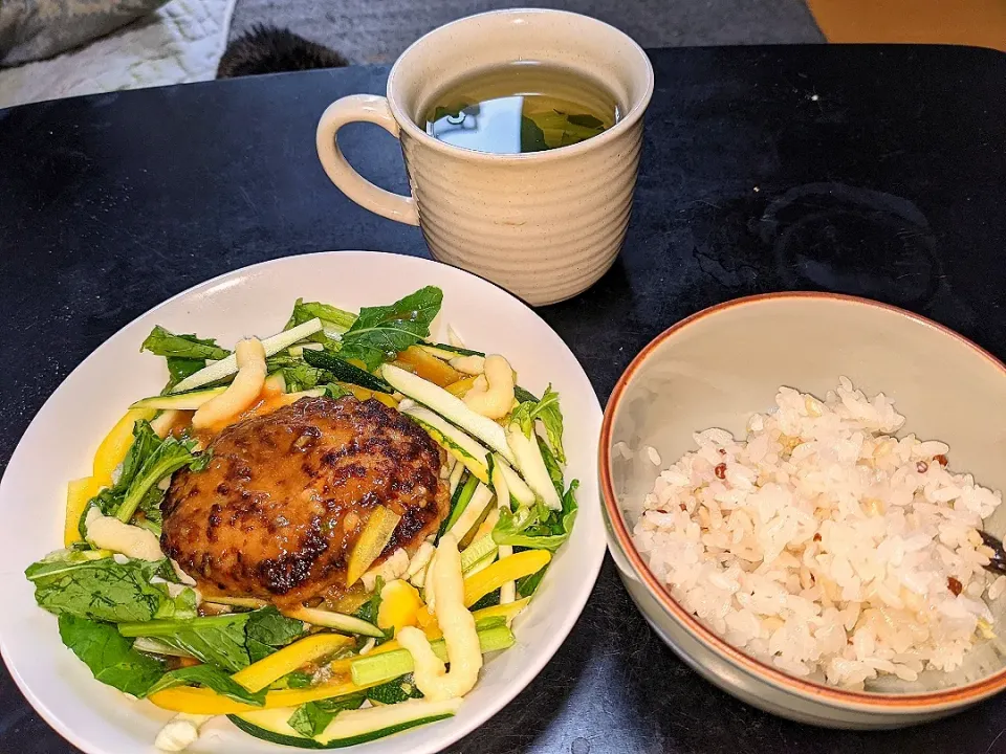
Please estimate the real-world length of the pale yellow vegetable strip located at (x=233, y=706), taking its longest visible dimension. (in cm) A rough figure will do. Digits only.

7

How long is the green tea in mug located at (x=520, y=109), as best you can tell? (in cm) A rough figure will do. Digits only.

8

Can the hand, opened 7.3 cm, get around the beige ribbed mug located at (x=506, y=192)?

no

Please estimate the real-world length of the hamburger steak patty, taking its longest visible dimension. (in cm) A rough figure will do. Digits only.

10

Figure out whether the pale yellow vegetable strip located at (x=233, y=706) or the green tea in mug located at (x=520, y=109) is nearer the camera.

pale yellow vegetable strip

